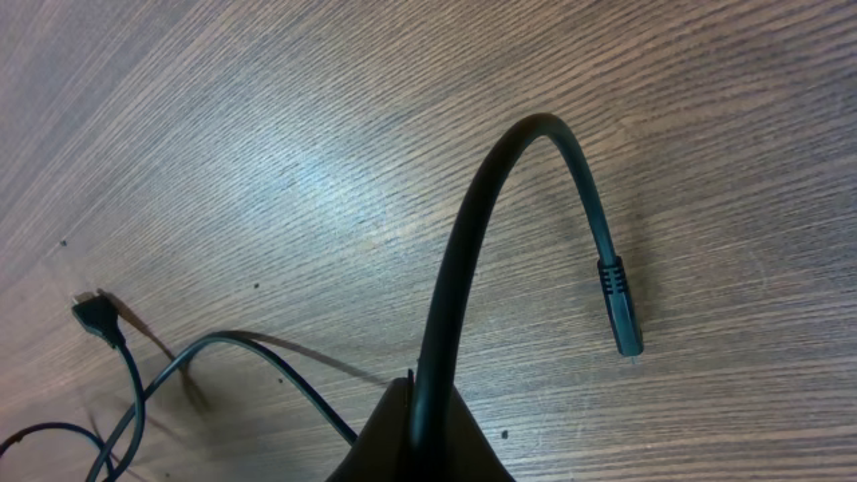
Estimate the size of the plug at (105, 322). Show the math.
Physical span: about 4.5 cm
Edge pixels: (80, 298), (125, 342)
Span in the image = sqrt((125 - 80)^2 + (342 - 298)^2) = 63 px
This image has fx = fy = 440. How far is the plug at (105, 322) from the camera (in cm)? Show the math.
Depth = focal length * physical span / span in the image = 440 * 4.5 / 63 = 31.4 cm
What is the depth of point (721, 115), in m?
0.144
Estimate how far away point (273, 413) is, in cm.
27.7
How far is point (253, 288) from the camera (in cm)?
25.2
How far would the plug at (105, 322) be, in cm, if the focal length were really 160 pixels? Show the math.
Depth = focal length * physical span / span in the image = 160 * 4.5 / 63 = 11.4 cm
